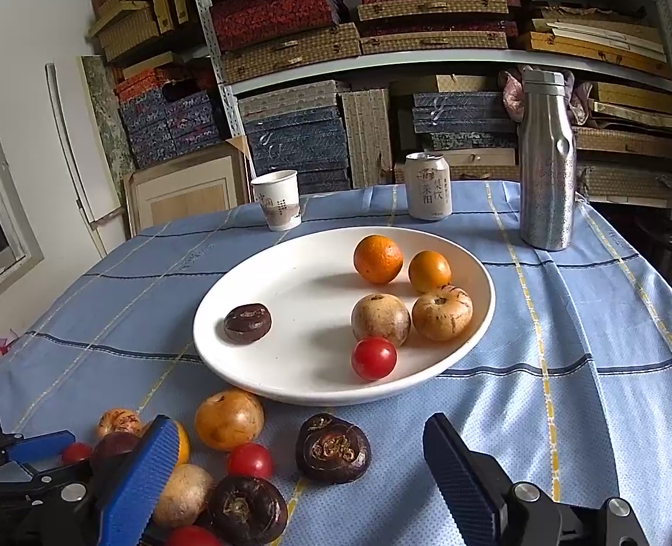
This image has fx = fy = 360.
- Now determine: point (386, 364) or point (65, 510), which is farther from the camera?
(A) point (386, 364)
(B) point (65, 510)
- A
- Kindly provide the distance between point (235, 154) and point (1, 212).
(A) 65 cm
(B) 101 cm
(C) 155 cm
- B
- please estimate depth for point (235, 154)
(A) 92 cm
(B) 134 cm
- B
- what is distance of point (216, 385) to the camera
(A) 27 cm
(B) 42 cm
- A
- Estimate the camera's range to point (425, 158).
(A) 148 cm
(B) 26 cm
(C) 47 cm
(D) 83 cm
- C
